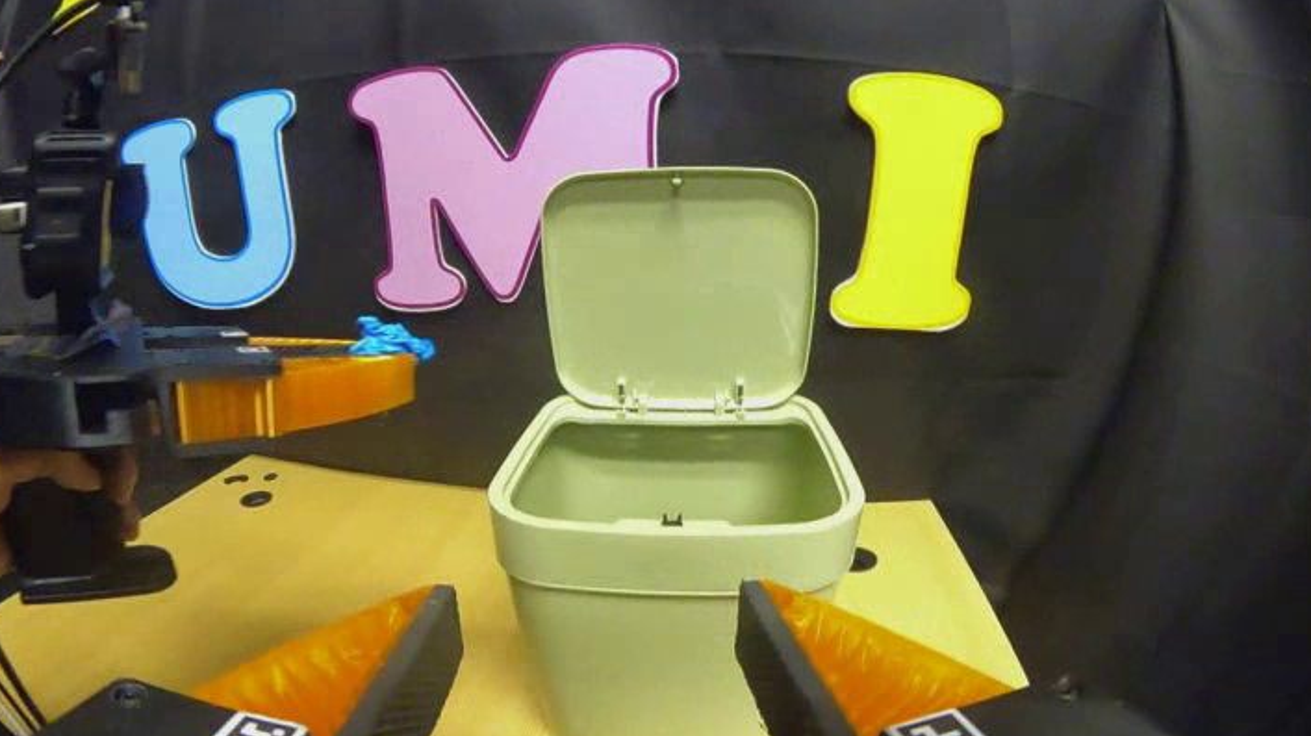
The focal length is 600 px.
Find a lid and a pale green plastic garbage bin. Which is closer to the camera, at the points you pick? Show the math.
Lid: at (674, 245), depth ≈ 39.9 cm
Pale green plastic garbage bin: at (674, 492), depth ≈ 49.9 cm
Comparison: 39.9 < 49.9
Closer to the camera: lid
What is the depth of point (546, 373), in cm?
67.7
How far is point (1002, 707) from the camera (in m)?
0.062
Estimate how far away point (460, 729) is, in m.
0.387
